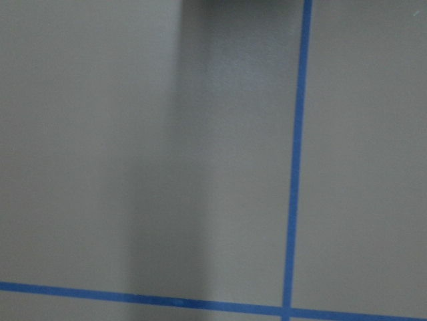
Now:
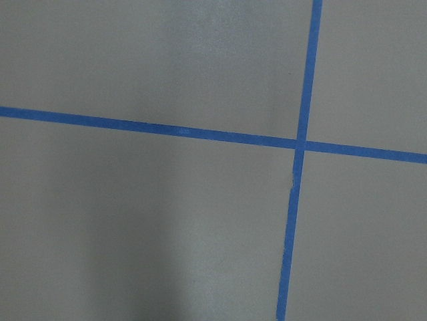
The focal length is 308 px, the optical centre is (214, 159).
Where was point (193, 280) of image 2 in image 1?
out of view
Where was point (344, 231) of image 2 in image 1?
out of view
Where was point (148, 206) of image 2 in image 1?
out of view
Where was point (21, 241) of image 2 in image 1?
out of view
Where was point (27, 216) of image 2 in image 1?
out of view
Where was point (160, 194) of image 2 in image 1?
out of view
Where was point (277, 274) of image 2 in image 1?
out of view
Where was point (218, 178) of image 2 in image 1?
out of view
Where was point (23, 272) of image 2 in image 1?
out of view
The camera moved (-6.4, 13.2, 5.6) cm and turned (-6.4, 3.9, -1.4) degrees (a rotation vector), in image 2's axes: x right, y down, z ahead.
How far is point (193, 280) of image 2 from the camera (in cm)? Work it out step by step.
Match in image 1: out of view, so can't triangulate
Depth ≈ 31.9 cm
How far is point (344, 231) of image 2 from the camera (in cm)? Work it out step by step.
Match in image 1: out of view, so can't triangulate
Depth ≈ 32.5 cm
